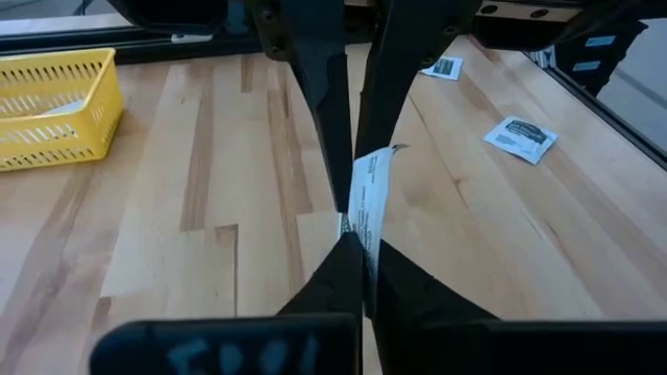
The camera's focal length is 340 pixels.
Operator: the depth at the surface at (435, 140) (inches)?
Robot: About 12.5 inches.
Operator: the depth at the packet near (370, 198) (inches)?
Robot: About 3.9 inches.
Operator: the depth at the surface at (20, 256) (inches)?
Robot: About 9.2 inches.
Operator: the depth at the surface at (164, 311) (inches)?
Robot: About 8.1 inches.
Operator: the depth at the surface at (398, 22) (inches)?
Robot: About 4.1 inches.
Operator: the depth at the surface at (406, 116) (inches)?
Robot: About 13.5 inches.
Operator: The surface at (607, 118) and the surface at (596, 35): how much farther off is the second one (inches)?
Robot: About 6.2 inches.
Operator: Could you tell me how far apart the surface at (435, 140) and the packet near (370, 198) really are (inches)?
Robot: About 9.3 inches.
